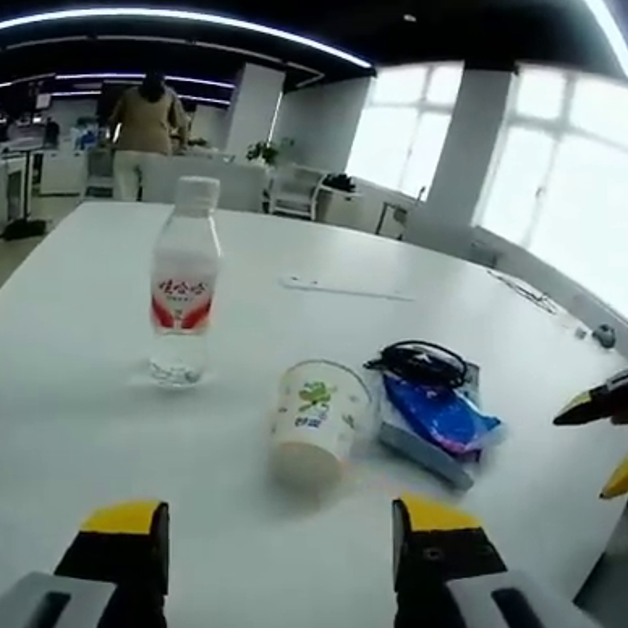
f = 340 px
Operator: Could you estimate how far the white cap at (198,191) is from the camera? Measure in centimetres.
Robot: 21.0 cm
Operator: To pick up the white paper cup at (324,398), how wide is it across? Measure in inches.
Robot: 2.1 in
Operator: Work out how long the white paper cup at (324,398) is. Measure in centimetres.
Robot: 9.4 cm
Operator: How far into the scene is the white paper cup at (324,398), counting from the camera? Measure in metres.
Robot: 0.233 m
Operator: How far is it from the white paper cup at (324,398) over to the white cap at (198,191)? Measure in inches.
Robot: 6.6 in
